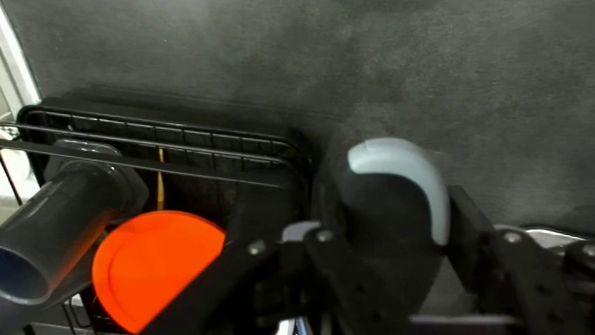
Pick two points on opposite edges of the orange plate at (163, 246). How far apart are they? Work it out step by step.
True size: about 13.6 cm
Opposite edges: (102, 304), (194, 215)
Apparent size = sqrt((194 - 102)^2 + (304 - 215)^2) = 128 px
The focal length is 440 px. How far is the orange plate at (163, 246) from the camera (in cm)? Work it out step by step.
Distance from the camera = focal length * true size / apparent size = 440 * 13.6 / 128 = 46.8 cm
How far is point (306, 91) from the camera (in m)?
0.406
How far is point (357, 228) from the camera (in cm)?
15.5
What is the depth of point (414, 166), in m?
0.154
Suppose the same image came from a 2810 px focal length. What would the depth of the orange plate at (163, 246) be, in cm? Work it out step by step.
Distance from the camera = focal length * true size / apparent size = 2810 * 13.6 / 128 = 298.6 cm
